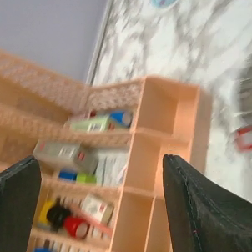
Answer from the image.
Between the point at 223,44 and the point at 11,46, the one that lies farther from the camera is the point at 11,46.
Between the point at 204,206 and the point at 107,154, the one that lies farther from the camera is the point at 107,154.
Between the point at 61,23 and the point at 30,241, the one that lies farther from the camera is the point at 61,23.
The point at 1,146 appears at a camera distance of 56.8 centimeters.
